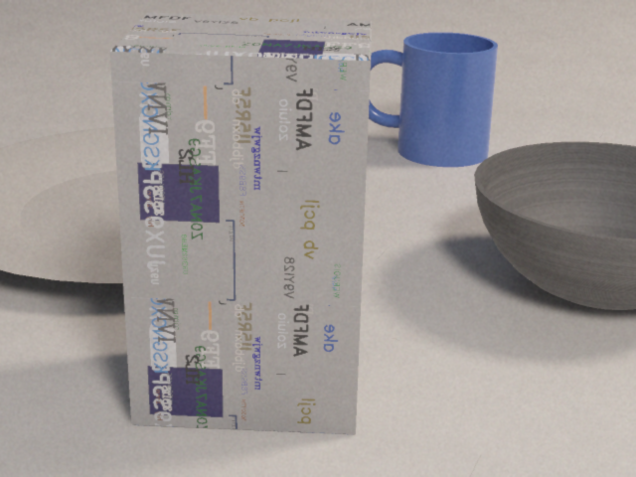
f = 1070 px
Seen from the camera, the bowl at 616,209 lies at a depth of 63.5 centimeters.
The range from the camera to the box at 242,219 is 41.5 centimeters.
The mug at 442,97 lies at roughly 74.5 centimeters from the camera.
